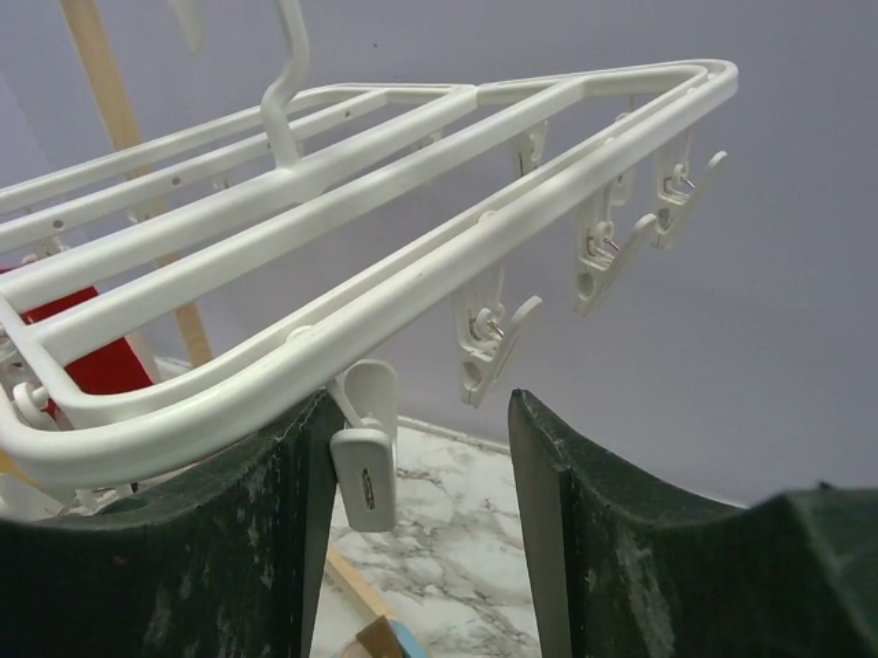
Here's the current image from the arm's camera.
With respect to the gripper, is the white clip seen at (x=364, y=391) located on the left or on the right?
Left

